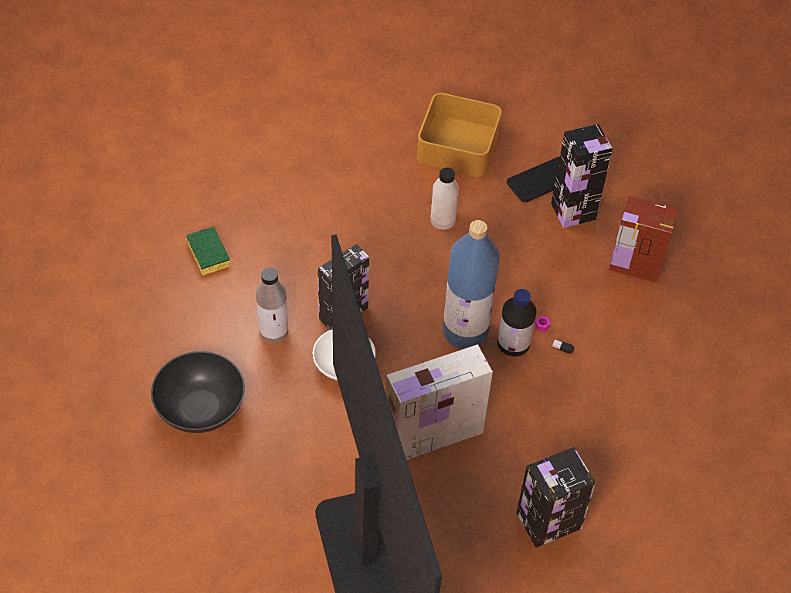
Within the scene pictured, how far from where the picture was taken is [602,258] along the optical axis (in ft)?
8.934

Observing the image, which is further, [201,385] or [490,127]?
[490,127]

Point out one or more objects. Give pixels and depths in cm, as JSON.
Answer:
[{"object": "bottle", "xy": [444, 200], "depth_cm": 268.1}, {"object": "phone", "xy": [534, 181], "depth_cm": 282.8}]

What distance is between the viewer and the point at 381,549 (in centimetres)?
232.2

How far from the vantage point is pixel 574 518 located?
7.592 feet

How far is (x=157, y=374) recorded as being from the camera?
2461mm

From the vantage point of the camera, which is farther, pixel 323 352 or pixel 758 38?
pixel 758 38

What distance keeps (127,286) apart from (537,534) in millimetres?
931

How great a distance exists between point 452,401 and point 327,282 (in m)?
0.336

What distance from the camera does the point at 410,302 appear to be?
2644mm

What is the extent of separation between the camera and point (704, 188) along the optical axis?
111.87 inches

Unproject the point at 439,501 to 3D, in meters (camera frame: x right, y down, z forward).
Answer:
(0.076, 0.358, 2.391)

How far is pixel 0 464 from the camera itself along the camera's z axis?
7.900ft

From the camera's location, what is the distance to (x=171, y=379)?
2492mm

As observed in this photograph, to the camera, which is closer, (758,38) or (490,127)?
(490,127)

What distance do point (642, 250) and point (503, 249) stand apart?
0.278 meters

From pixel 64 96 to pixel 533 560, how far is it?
1.430 metres

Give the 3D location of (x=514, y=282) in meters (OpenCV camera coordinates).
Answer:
(0.232, -0.028, 2.681)
